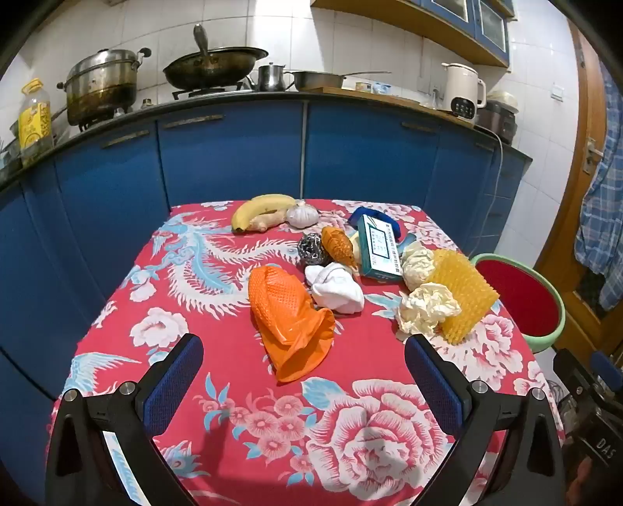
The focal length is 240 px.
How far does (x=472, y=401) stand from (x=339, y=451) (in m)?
0.13

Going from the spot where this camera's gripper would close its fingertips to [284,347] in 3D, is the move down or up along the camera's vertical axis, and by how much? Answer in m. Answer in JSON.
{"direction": "down", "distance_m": 0.035}

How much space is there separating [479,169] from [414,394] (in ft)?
3.30

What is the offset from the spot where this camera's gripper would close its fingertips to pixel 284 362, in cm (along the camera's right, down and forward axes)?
(-1.7, 4.2, 5.0)

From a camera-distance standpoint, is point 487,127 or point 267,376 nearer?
point 267,376

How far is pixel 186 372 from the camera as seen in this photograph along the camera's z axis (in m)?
0.09

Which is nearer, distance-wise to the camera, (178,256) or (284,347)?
(284,347)

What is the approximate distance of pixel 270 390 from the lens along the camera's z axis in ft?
0.60

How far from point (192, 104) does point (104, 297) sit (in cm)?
73.0

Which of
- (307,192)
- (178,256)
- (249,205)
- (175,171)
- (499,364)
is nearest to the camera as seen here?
(499,364)

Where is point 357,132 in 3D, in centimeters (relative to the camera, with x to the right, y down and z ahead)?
(14.4, -37.4, 58.8)

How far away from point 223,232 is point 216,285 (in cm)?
13.7

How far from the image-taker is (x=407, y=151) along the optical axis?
0.66 meters

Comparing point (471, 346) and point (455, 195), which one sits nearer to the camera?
point (471, 346)

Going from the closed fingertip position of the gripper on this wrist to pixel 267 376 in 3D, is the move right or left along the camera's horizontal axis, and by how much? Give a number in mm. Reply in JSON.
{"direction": "left", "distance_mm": 34}

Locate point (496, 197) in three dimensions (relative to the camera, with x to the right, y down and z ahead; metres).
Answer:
(0.953, -0.344, 0.888)

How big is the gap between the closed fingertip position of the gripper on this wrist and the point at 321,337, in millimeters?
91

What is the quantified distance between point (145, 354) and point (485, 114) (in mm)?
1540

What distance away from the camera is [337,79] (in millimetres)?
677

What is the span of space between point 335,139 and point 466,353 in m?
0.59

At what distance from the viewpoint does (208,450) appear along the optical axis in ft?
0.44

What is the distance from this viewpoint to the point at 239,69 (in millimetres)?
544

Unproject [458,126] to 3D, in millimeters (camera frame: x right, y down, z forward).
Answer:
(547, -502, 624)

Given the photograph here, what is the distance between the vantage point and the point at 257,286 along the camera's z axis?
0.23 metres

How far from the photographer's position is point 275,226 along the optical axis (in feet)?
1.36

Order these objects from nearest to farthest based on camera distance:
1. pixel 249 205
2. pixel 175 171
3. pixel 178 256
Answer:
pixel 178 256 < pixel 249 205 < pixel 175 171

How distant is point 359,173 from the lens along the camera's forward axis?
2.193 feet
